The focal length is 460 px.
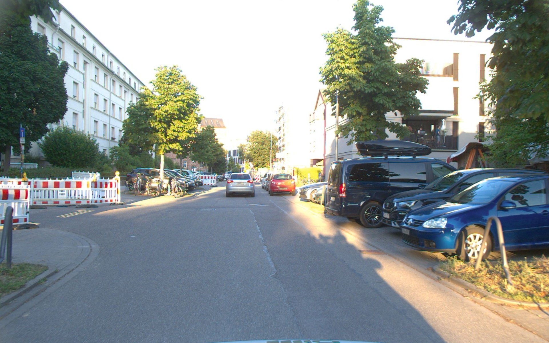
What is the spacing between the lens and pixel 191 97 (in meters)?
27.9

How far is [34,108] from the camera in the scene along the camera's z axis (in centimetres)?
2669

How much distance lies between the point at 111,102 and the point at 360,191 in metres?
53.8

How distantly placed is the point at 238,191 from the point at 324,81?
8.81 meters

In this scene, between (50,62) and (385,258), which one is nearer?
(385,258)

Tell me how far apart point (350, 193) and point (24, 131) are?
1980cm

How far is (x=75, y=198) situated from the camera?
20329mm

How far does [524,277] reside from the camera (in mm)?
6439

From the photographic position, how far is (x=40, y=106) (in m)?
25.1

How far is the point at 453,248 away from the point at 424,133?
39289 millimetres

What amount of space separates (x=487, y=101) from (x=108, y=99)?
166ft

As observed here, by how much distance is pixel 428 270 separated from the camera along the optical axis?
7615 millimetres

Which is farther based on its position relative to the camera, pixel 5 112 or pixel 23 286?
pixel 5 112

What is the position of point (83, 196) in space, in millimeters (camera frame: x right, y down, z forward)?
(-9554, 1293, 22567)

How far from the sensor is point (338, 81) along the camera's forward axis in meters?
19.2

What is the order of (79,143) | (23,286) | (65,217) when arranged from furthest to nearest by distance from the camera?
1. (79,143)
2. (65,217)
3. (23,286)

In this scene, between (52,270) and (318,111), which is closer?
(52,270)

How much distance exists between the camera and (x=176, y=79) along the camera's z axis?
2869cm

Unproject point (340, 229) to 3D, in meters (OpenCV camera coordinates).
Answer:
(1.77, 1.67, 13.36)

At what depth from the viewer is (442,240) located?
8.07m

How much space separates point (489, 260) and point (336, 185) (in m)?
6.40

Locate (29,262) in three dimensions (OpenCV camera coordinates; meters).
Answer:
(-4.18, 1.50, 7.73)

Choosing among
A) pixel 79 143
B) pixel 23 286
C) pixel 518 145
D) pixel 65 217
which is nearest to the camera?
pixel 23 286
